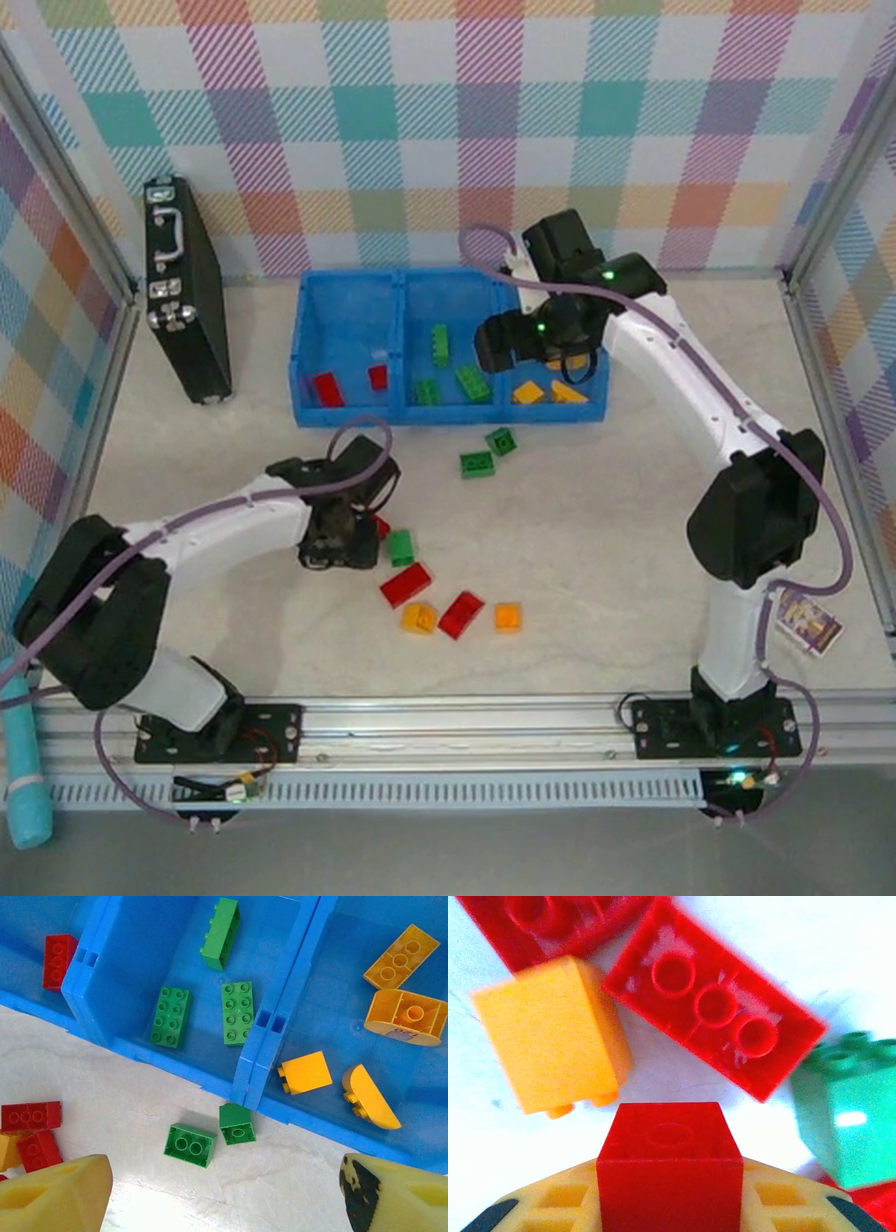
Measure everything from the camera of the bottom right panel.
[request] Give the range difference of pixel (461, 1160) relative to the green brick located at (846, 1113). In cm, please. A rough figure will do.
[reply] 4 cm
[request] Does the long red brick located at (714, 1015) sit beyond the 15 cm mark from the camera? True or false?
[reply] False
[request] Is pixel (778, 1145) farther from the camera than pixel (661, 990), or is it the other way around?
[reply] Pixel (778, 1145)
[request] Pixel (568, 1171) or pixel (824, 949), which one's closer?
[reply] Pixel (568, 1171)
[request] i need the depth for the orange brick located at (553, 1033)
In cm, please. A rough figure will do.
[reply] 8 cm
